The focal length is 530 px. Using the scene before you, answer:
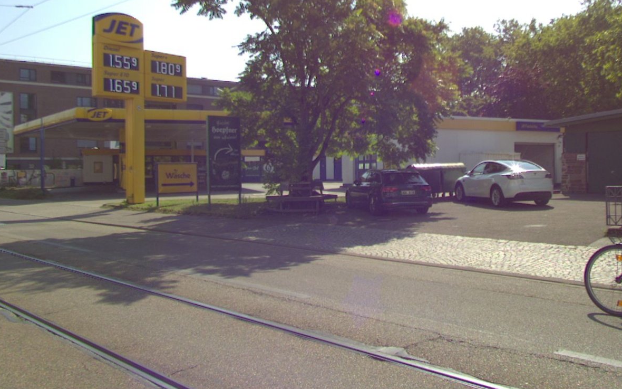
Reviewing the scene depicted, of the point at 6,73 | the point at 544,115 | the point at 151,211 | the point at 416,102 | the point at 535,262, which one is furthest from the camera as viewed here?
the point at 6,73

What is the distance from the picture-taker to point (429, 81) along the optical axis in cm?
1730

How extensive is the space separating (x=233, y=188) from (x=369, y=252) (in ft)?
31.1

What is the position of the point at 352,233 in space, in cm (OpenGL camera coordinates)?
(103, -92, -1277)

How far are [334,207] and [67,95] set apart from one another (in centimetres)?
7394

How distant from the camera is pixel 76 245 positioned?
11.9 m

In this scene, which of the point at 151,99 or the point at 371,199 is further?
the point at 151,99

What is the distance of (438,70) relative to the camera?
19.9m

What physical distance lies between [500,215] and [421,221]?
2.91 m

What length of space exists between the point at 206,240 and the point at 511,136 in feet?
89.5

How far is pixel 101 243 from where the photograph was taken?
12214 mm

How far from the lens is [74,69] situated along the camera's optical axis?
80.4m

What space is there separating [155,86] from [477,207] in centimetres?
1472

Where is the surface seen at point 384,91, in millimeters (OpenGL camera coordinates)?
(2067, 2788, -14407)

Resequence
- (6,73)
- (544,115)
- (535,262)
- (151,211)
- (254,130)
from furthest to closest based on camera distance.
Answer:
(6,73) > (544,115) > (254,130) > (151,211) > (535,262)

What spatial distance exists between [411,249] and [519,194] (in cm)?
833

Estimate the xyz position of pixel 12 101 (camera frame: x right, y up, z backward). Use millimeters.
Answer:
(-41982, 12791, -76405)

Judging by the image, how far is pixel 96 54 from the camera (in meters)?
21.9

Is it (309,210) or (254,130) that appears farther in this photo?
(254,130)

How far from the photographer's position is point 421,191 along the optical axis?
15.5 meters

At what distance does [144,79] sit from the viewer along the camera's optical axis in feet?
76.4

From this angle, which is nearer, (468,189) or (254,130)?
(468,189)

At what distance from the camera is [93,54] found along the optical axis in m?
22.1
